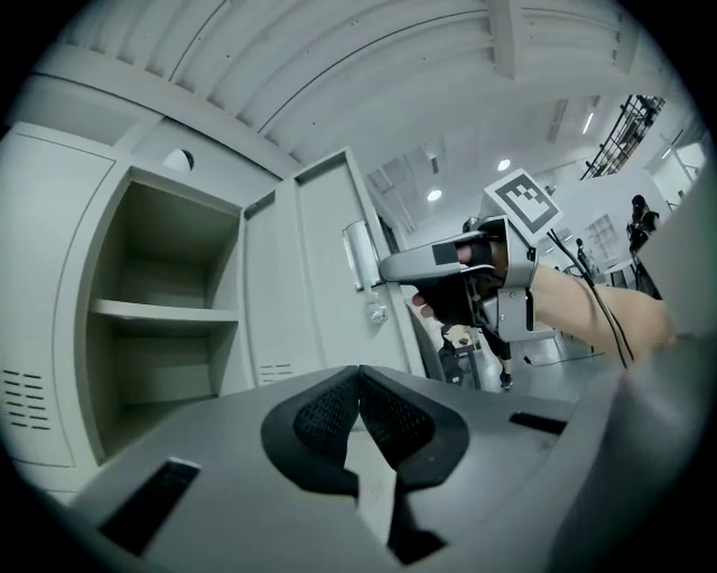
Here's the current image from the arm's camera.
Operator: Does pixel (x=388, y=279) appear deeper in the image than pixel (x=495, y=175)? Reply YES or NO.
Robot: NO
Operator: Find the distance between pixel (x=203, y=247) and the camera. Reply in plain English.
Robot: Looks like 388 mm.
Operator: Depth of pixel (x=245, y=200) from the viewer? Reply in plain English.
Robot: Close to 844 mm.
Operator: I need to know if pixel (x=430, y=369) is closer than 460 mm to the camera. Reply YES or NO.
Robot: NO
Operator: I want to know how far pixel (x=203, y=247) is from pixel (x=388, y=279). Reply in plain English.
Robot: Estimated: 538 mm.
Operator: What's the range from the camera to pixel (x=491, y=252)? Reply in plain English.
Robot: It's about 128 mm away.
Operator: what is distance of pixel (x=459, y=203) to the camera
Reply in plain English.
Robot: Its depth is about 5315 mm.
